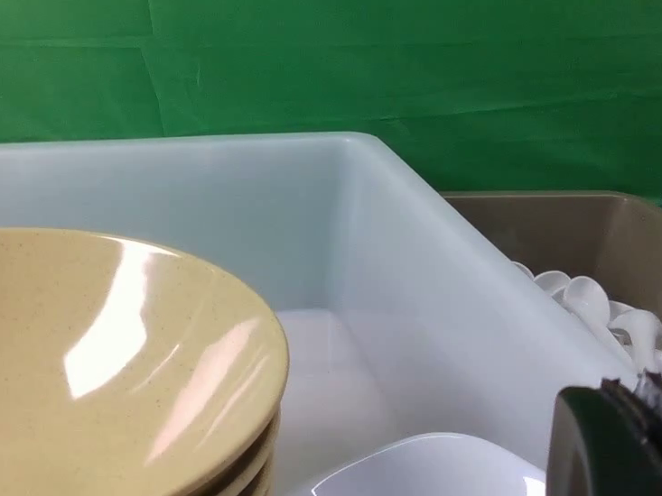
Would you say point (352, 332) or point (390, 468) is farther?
point (352, 332)

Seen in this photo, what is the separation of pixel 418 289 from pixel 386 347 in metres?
0.075

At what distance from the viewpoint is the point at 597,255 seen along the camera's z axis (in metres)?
0.769

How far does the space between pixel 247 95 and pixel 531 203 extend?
0.274 metres

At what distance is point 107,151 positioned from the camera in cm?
63.6

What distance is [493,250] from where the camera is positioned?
488mm

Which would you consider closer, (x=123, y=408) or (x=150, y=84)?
(x=123, y=408)

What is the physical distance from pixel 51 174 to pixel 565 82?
1.465 ft

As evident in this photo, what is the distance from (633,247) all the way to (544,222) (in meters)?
0.079

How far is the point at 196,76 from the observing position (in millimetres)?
685

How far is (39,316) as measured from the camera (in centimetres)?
41.0

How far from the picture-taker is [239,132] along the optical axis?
71.0 centimetres

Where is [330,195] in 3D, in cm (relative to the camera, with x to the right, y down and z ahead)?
(-0.1, -4.5, 68.8)

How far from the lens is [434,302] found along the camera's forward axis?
51.8 centimetres

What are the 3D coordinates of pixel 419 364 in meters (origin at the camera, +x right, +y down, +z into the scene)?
(0.058, 0.077, 0.540)

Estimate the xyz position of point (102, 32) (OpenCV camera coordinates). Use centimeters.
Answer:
(-18.6, -17.5, 66.0)

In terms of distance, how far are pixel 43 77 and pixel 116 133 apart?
0.240ft

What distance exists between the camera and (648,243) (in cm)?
70.7

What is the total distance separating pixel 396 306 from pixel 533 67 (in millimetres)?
276

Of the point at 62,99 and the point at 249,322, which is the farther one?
the point at 62,99

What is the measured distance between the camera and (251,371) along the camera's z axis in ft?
1.110
